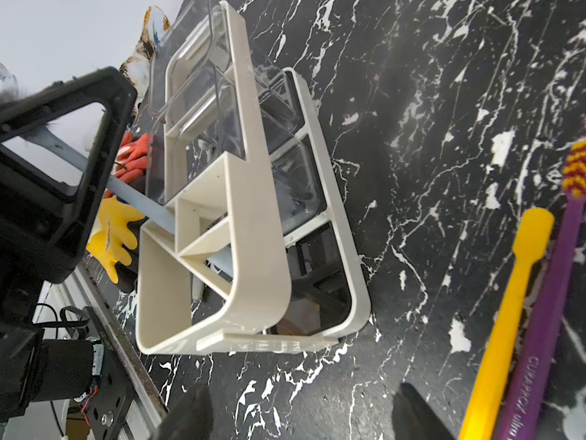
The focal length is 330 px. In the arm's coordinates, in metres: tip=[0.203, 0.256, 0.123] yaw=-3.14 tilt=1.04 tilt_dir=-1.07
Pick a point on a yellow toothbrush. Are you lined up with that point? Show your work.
Yellow toothbrush: pixel (530, 242)
Where the gripper would land if it went straight down: (436, 382)
Error right in the image ≈ 0.058 m
Error up in the image ≈ 0.059 m
Image right, in the arm's axes = (cos(yaw), sin(yaw)) = (cos(-3.14), sin(-3.14)) = (-1.000, -0.002)
Image up, in the arm's axes = (-sin(yaw), cos(yaw)) = (0.002, -1.000)
Move = error right × image right + error up × image up = 0.058 × (-1.000, -0.002) + 0.059 × (0.002, -1.000) = (-0.058, -0.059) m
Goal = tip + move = (0.203, 0.256) + (-0.058, -0.059) = (0.145, 0.197) m
Length of the move = √((-0.058)² + (-0.059)²) = 0.083 m
Lined up (within 0.02 m)? 0.083 ≥ 0.02, so no
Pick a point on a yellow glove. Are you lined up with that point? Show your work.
Yellow glove: pixel (112, 236)
Where the gripper would land if it went straight down: (436, 382)
Error right in the image ≈ -0.387 m
Error up in the image ≈ 0.147 m
Image right, in the arm's axes = (cos(yaw), sin(yaw)) = (cos(-3.14), sin(-3.14)) = (-1.000, -0.002)
Image up, in the arm's axes = (-sin(yaw), cos(yaw)) = (0.002, -1.000)
Move = error right × image right + error up × image up = -0.387 × (-1.000, -0.002) + 0.147 × (0.002, -1.000) = (0.387, -0.146) m
Goal = tip + move = (0.203, 0.256) + (0.387, -0.146) = (0.590, 0.110) m
Length of the move = √(0.387² + (-0.146)²) = 0.414 m
Lined up (within 0.02 m)? 0.414 ≥ 0.02, so no
